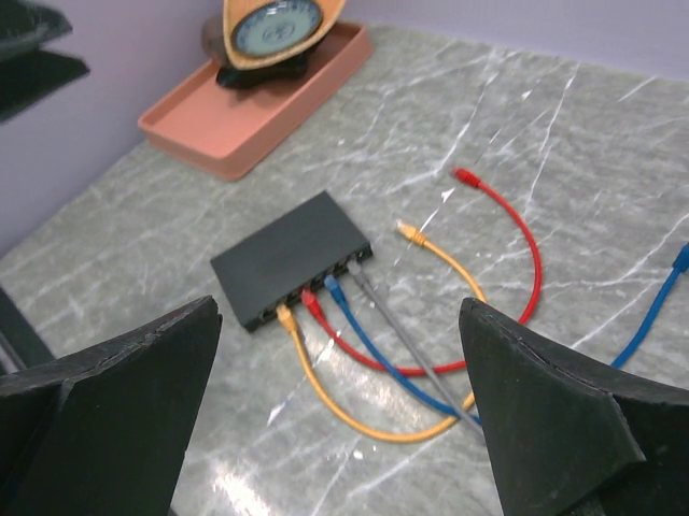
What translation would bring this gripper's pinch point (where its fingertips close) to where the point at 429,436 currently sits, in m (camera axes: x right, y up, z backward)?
(0.069, -0.133, -0.202)

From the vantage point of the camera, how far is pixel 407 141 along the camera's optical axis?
557 millimetres

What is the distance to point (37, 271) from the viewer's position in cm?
57.9

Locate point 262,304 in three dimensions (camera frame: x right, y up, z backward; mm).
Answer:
(-92, -50, -433)

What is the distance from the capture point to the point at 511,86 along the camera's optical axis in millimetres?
572

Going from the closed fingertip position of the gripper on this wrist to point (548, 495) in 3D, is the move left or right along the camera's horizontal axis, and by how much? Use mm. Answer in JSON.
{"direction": "right", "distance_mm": 44}

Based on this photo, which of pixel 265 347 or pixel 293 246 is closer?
pixel 265 347

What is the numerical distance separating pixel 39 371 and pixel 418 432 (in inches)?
12.70

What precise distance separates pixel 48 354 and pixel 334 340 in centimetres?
35.1

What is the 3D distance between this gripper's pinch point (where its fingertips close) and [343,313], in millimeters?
276

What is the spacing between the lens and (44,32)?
0.24 meters

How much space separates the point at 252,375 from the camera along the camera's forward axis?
42.0 centimetres

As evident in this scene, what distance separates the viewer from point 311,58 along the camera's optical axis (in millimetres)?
664

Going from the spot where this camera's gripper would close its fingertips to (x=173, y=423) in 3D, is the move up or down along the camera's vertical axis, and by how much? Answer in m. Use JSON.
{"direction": "down", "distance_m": 0.027}

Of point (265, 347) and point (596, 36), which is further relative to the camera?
point (596, 36)

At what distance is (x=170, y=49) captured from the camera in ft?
2.32

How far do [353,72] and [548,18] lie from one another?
283 mm

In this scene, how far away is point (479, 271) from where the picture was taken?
42.8 cm

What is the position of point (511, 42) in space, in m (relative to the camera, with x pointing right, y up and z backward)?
(0.234, 0.314, -0.618)

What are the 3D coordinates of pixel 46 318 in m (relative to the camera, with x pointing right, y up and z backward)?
(-0.384, -0.079, -0.527)

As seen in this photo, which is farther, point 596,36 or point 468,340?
point 596,36

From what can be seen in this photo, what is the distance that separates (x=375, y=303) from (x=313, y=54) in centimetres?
45.0

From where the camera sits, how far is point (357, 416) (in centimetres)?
37.6

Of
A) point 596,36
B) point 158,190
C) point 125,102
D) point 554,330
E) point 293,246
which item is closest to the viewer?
point 554,330

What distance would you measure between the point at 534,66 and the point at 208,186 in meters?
0.49

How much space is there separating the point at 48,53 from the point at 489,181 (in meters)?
0.43

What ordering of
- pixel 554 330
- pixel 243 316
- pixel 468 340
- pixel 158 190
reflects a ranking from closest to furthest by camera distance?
pixel 468 340 < pixel 554 330 < pixel 243 316 < pixel 158 190
